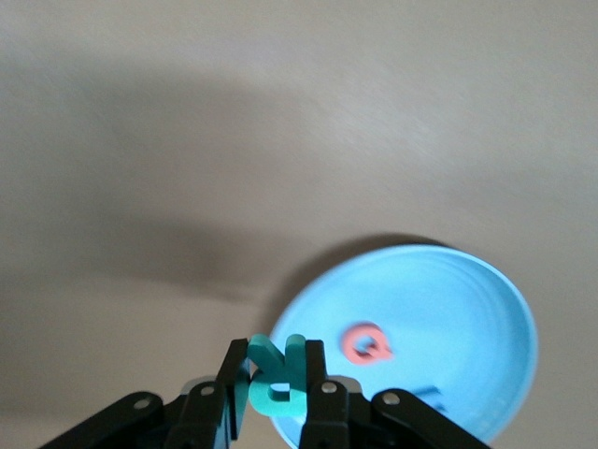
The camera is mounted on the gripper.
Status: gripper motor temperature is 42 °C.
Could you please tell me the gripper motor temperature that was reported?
42 °C

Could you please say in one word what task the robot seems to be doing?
Sorting

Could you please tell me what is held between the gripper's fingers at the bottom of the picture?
It is a teal-green piece shaped like a letter or character, with a hole in its lower part.

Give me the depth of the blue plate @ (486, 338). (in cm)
27.4 centimetres

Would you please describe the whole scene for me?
A black gripper is holding a teal-green letter-like piece near a round, light blue plate on a plain greyish-beige surface. A pinkish-red letter-like piece lies on the plate, and a blue piece is partly hidden behind the gripper. Soft shadows fall across the surface.

